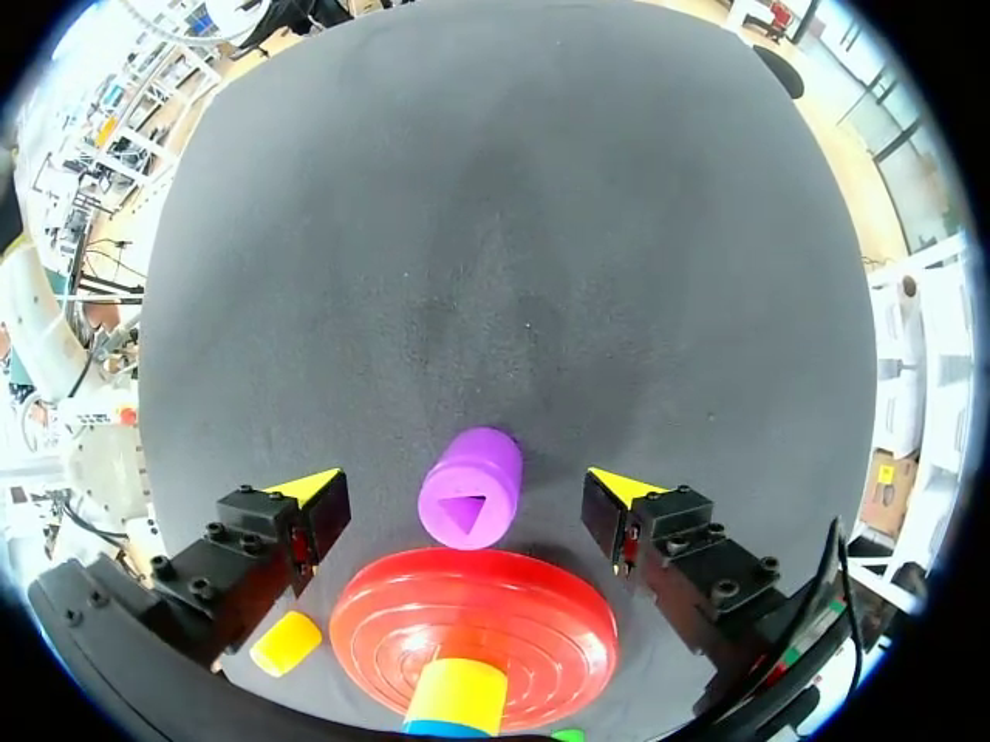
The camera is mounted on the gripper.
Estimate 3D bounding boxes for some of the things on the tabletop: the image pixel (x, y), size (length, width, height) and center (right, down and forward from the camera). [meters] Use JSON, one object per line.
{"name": "purple cylinder", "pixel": [467, 500], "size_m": [0.035, 0.029, 0.050], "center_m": [-0.005, 0.041, 0.120]}

